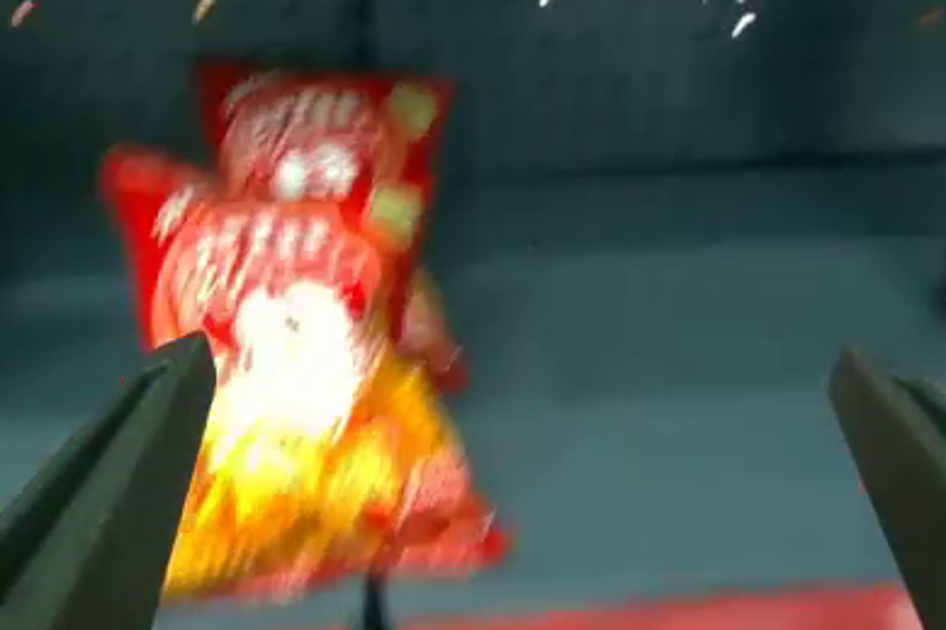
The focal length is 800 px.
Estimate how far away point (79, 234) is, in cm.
50.6
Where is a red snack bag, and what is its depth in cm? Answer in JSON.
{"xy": [331, 492], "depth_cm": 29.6}
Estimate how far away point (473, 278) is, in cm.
51.5
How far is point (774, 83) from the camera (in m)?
0.502
